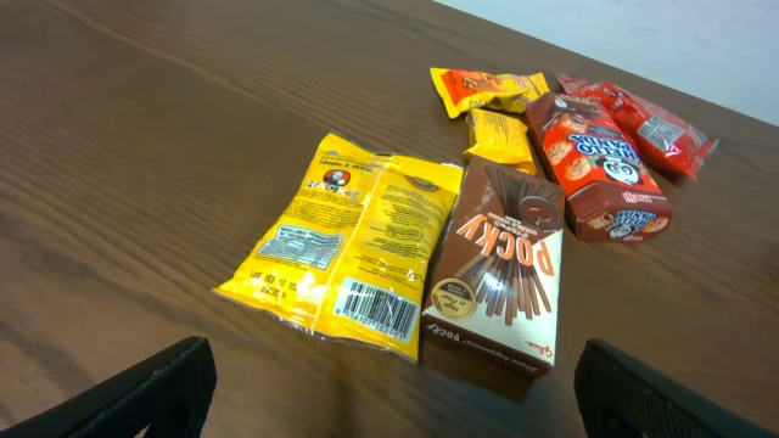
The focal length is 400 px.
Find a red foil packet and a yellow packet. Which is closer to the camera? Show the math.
Red foil packet: at (674, 146), depth ≈ 35.4 cm
Yellow packet: at (331, 273), depth ≈ 21.5 cm
Compare the depths: 21.5 < 35.4
Closer to the camera: yellow packet
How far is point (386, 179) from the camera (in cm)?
27.6
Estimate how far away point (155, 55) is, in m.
0.370
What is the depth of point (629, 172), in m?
0.299
